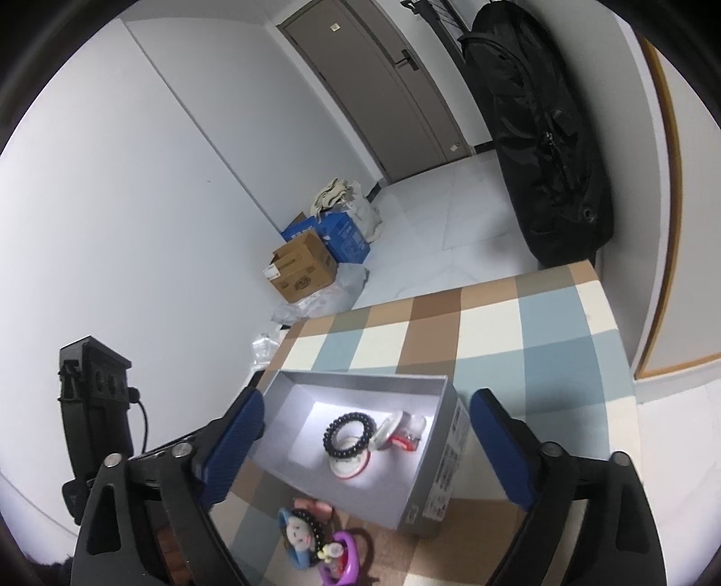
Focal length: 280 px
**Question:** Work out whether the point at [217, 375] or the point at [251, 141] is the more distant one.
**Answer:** the point at [251, 141]

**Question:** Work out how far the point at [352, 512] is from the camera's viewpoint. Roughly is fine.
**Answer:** 0.13 metres

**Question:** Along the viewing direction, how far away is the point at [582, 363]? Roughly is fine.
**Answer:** 0.17 metres

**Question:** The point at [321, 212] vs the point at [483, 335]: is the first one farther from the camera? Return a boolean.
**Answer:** true

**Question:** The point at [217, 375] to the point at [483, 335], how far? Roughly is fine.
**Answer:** 1.08 metres

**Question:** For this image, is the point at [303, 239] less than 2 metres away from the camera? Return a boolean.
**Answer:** true

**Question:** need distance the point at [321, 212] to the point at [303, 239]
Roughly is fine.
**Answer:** 0.37 metres

